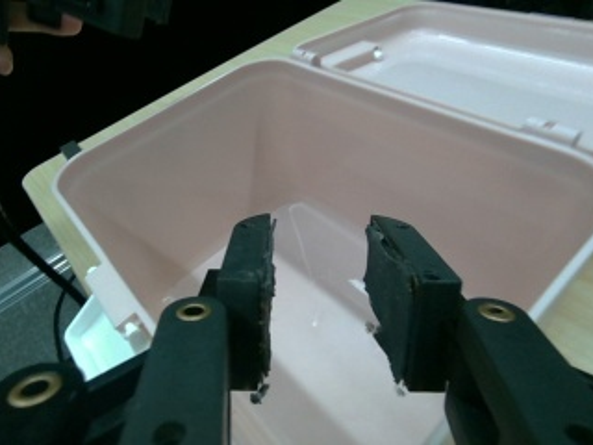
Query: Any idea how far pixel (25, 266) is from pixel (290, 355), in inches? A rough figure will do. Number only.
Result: 52
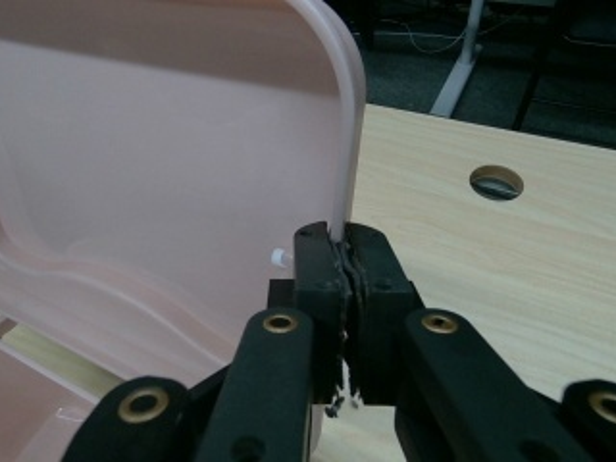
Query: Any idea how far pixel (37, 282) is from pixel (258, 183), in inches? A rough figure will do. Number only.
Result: 6
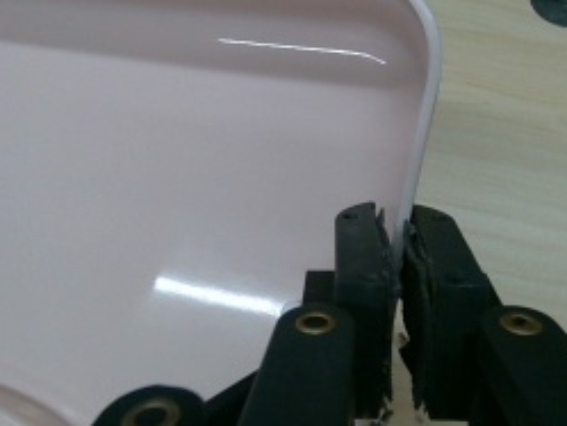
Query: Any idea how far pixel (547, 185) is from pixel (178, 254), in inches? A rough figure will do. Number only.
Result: 7
